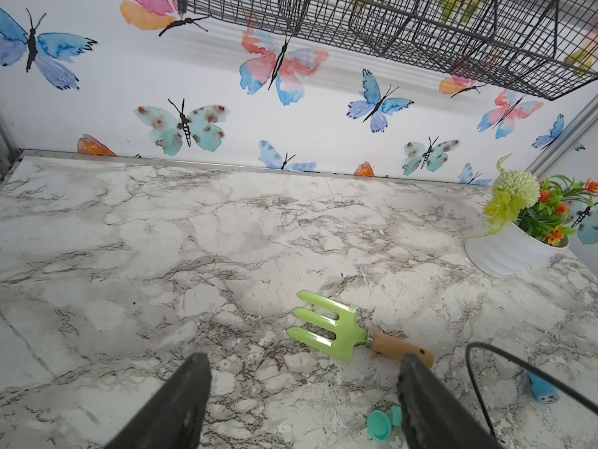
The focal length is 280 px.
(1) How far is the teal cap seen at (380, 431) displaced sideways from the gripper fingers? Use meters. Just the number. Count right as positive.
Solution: 0.089
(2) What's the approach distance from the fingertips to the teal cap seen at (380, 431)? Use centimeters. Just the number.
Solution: 10.7
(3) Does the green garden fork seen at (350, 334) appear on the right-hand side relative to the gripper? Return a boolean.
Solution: True
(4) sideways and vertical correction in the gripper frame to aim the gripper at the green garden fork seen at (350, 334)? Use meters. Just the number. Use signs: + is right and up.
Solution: (0.067, -0.223)
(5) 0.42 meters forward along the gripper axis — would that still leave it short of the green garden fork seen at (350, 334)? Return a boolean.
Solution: False
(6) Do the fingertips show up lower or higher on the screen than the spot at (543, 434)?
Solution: Higher
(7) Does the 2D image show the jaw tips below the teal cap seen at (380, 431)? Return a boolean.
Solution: False
